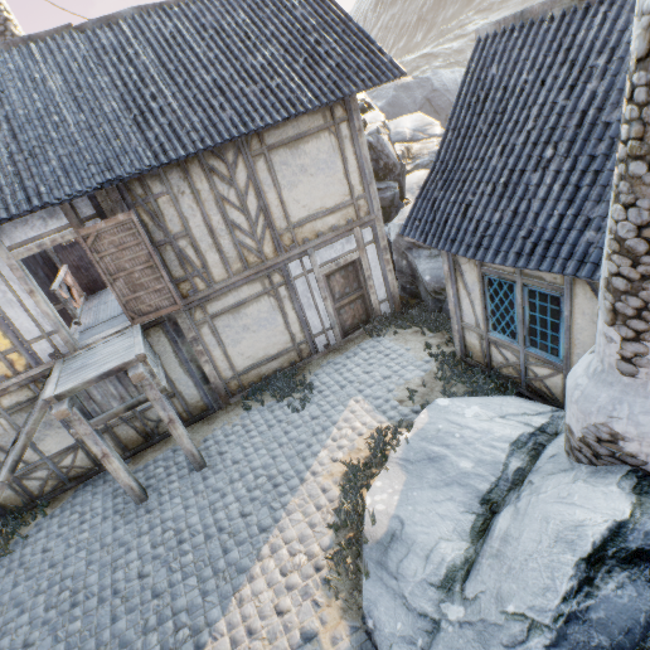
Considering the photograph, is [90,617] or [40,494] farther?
[40,494]

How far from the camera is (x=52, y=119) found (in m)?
8.02

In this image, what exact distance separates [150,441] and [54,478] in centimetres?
225

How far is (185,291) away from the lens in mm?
9246

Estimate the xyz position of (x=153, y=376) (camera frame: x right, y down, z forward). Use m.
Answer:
(-3.34, 1.00, 7.62)

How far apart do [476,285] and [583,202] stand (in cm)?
250

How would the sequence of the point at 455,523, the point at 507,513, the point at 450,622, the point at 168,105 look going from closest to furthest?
the point at 450,622 < the point at 507,513 < the point at 455,523 < the point at 168,105

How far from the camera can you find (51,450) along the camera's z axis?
8.94 meters

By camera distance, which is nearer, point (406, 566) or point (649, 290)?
point (649, 290)

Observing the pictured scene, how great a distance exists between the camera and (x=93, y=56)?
353 inches

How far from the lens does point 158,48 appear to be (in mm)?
9158

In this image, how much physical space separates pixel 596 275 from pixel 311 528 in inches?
222

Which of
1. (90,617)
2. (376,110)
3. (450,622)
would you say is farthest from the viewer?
(376,110)

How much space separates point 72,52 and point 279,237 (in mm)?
5825

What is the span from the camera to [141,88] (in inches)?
336

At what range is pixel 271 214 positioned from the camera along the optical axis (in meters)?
9.58

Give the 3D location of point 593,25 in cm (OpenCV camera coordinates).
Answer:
(377, -419, 612)

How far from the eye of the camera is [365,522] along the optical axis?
6.21m

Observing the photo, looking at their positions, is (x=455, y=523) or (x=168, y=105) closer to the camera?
(x=455, y=523)

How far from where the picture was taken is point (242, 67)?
29.9ft

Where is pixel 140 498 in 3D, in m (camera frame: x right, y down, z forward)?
(-3.95, 3.71, 8.24)

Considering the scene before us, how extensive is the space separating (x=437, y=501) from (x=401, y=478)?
81 centimetres

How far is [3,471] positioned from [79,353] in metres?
2.71
